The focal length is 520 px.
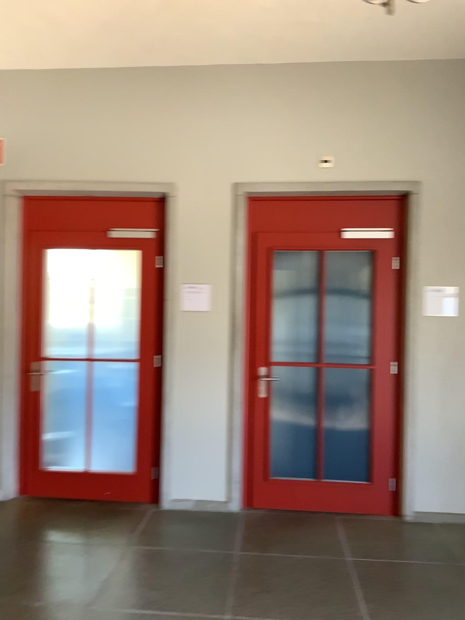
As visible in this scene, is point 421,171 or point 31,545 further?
point 421,171

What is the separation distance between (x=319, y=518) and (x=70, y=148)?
11.1 ft

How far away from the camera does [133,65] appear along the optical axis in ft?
13.1

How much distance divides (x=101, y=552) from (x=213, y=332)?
1.65 metres

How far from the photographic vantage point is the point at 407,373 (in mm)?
3820

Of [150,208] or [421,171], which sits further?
[150,208]

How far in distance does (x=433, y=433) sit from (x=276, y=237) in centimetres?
184

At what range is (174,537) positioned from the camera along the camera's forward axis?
3.39 m

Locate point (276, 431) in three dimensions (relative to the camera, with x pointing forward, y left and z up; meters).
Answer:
(3.97, -0.34, -0.98)

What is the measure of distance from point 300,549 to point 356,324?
1.61 m

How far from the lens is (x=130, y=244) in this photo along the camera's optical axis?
407cm

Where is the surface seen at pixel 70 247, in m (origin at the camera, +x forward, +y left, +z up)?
(4.12, 1.28, 0.45)

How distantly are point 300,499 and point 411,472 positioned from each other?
85cm

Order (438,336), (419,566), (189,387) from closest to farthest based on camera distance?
(419,566) < (438,336) < (189,387)

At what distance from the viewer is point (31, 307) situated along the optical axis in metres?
4.12

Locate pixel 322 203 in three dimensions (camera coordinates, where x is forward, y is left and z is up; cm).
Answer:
(394, -69, 76)

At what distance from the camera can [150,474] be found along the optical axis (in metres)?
4.05

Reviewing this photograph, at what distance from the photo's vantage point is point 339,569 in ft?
9.95

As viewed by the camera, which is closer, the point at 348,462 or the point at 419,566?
the point at 419,566

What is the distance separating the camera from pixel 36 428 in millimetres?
4125

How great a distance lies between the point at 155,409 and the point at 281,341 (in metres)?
1.12

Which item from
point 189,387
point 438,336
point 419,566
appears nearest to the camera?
point 419,566

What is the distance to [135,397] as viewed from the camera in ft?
13.3
